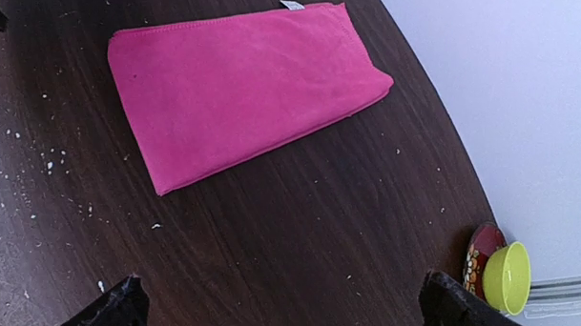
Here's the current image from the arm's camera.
Within 0.87 inches, is the end effector aimed at the pink towel at 223,90? Return a boolean. Answer: false
What translation of the gripper, in its own frame, lands the fingertips on the small white label at 291,4? (in inches) A rough figure will do. Answer: right 0 inches / up 3 inches / forward 14 inches
How far away along the pointing direction is the pink towel at 223,90 from the gripper fingertips? (in inches) A rough figure will do. Answer: about 9 inches
